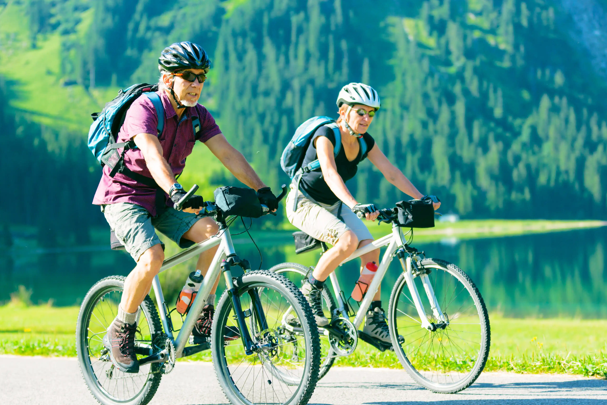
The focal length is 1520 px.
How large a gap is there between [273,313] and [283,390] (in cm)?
50

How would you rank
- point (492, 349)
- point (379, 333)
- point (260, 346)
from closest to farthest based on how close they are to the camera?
point (260, 346) → point (379, 333) → point (492, 349)

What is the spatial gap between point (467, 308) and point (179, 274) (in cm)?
4165

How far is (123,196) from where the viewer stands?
1001 centimetres

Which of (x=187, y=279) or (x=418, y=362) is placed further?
(x=418, y=362)

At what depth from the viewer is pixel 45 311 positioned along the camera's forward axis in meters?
65.9

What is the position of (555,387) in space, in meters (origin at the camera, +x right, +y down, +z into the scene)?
(1.83, 1.35, 11.01)

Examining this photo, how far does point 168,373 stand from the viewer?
11246mm

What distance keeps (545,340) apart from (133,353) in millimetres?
26914

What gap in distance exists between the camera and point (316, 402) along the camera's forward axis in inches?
420

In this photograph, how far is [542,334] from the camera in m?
42.8

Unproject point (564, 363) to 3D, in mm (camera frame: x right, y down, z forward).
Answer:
(2134, 1316, 12368)

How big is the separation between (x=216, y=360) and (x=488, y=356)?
2233 millimetres

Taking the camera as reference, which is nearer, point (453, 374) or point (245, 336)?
point (245, 336)

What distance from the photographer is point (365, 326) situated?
37.8ft

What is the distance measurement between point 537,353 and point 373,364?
1.49 m

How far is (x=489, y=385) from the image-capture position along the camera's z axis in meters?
11.5

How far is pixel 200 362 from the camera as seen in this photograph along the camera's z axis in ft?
49.6

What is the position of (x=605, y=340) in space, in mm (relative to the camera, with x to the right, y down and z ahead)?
(6173, 2820, 30902)

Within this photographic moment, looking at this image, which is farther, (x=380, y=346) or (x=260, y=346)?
(x=380, y=346)

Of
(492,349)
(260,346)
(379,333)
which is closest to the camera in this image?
(260,346)

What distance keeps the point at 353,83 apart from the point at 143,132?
220 cm

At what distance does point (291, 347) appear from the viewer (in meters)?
10.9
